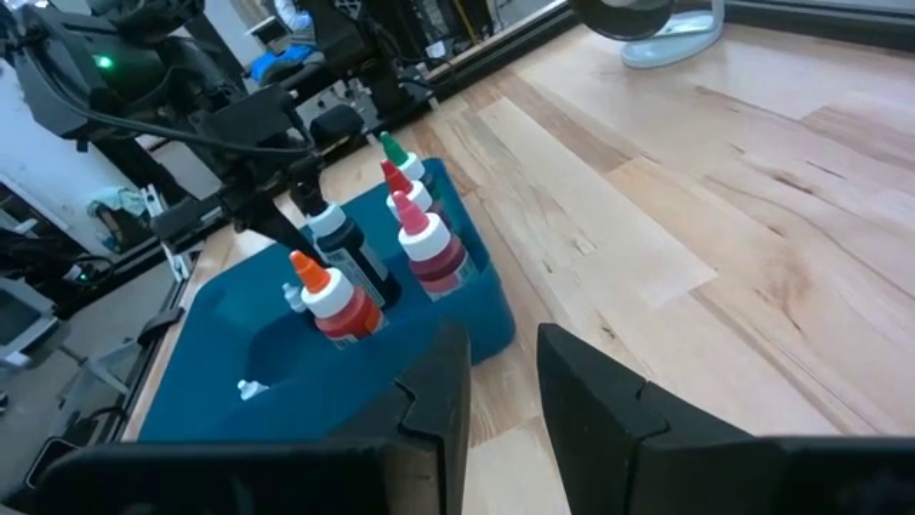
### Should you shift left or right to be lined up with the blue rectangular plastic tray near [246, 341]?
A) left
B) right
A) left

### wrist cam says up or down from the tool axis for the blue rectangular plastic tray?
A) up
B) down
B) down

